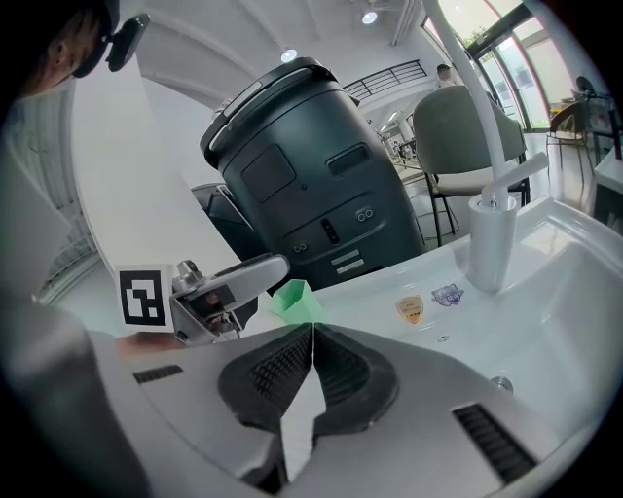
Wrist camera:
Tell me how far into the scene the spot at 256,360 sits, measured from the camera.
around 5.4 centimeters
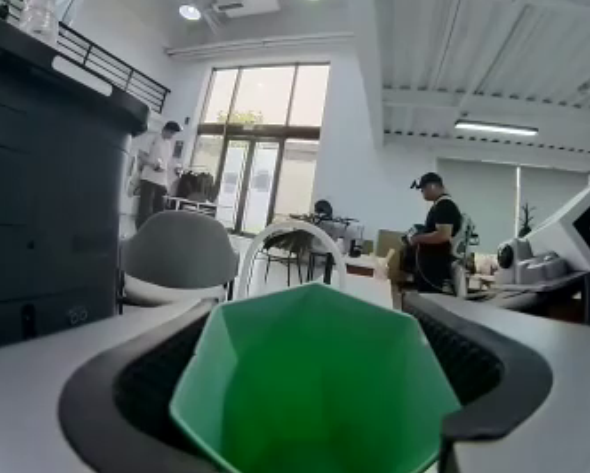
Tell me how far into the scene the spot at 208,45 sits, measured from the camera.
around 505.3 centimeters
